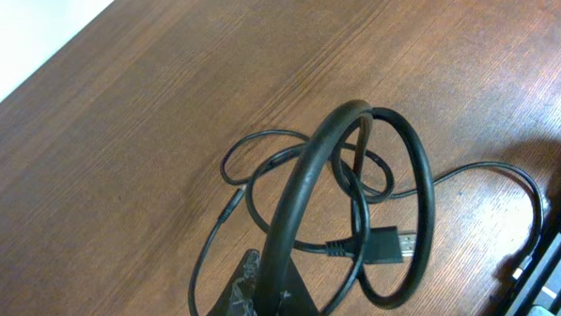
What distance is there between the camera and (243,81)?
1.512 feet

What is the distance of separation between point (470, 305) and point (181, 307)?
327 mm

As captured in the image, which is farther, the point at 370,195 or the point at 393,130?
the point at 393,130

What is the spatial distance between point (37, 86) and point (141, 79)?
0.653 feet

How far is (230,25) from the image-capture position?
0.501 meters

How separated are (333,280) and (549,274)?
216 mm

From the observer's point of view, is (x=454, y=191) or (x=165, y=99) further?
(x=165, y=99)

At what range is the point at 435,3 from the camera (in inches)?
18.17

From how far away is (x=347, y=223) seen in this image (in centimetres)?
37.4

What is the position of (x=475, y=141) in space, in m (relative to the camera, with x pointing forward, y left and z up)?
(0.386, -0.245, 0.021)

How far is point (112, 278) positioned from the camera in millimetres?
388

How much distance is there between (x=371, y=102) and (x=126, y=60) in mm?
405

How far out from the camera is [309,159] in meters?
0.081

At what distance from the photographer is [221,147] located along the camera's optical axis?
43.0 cm

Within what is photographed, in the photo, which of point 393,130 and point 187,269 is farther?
point 393,130

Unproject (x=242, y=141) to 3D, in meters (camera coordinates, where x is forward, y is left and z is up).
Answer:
(0.427, 0.053, 0.023)

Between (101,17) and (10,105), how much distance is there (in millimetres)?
220

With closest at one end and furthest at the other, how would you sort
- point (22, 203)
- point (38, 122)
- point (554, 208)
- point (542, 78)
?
point (554, 208)
point (542, 78)
point (22, 203)
point (38, 122)

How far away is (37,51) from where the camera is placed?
0.515 meters

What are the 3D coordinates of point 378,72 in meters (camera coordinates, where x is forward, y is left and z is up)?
(0.435, -0.138, 0.121)

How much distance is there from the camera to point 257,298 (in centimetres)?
6.6

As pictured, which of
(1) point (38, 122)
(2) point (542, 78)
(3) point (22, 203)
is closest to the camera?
(2) point (542, 78)

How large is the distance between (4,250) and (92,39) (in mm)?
366
